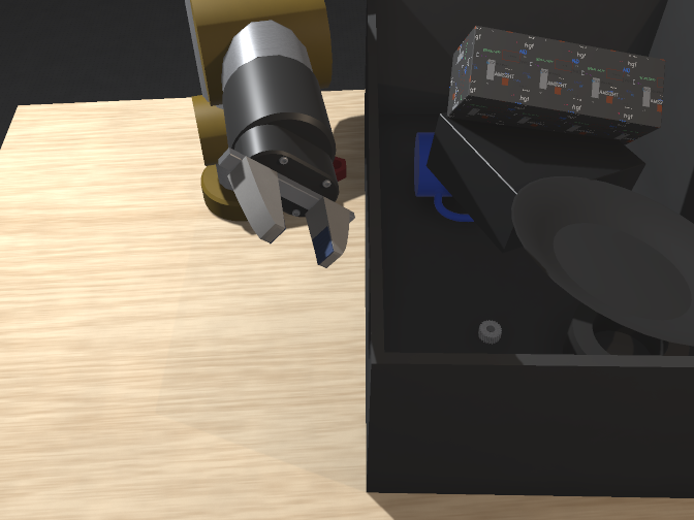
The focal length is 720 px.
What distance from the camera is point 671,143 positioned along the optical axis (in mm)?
925

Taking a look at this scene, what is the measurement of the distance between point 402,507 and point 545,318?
0.281m

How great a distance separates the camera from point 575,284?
0.611 m

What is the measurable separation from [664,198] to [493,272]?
268 millimetres

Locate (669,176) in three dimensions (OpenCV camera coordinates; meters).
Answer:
(0.414, -0.107, 0.930)

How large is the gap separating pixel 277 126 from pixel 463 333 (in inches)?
17.50

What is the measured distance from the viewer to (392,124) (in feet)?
3.482

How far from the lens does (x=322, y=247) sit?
16.59 inches

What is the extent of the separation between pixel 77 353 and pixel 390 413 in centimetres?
40.0

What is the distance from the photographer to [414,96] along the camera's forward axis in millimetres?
1054

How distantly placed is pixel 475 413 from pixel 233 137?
0.959 ft

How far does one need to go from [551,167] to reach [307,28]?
1.081 ft

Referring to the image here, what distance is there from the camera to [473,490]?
2.226ft

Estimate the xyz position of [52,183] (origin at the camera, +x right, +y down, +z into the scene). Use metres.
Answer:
(-0.406, -0.106, 0.983)

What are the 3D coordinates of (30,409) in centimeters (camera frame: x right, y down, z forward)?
(-33.1, 15.6, 74.7)

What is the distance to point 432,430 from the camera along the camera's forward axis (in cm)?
59.5

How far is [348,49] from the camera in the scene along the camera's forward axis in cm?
285.1

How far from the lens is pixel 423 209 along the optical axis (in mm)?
940
